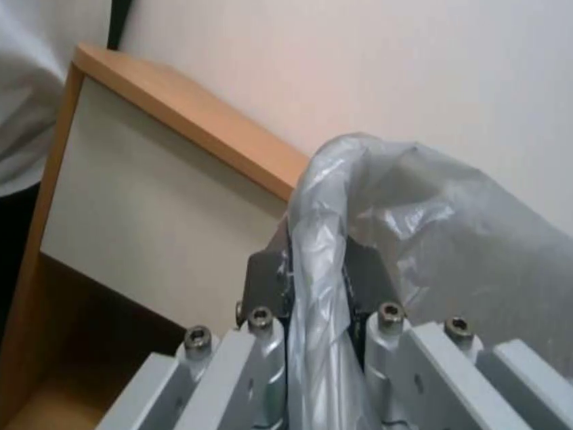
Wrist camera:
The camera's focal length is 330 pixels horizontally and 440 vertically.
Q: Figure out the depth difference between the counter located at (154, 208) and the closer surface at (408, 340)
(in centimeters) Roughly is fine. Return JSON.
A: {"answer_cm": 26}
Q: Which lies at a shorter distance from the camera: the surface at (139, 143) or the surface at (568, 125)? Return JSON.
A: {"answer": "surface at (139, 143)"}
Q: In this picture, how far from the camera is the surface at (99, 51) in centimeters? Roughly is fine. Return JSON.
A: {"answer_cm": 34}
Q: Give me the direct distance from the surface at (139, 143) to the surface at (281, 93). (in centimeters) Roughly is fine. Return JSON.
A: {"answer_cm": 34}
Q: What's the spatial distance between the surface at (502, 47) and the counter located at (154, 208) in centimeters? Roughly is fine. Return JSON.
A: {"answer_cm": 60}
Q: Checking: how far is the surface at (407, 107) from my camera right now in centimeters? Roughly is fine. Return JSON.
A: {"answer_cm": 61}
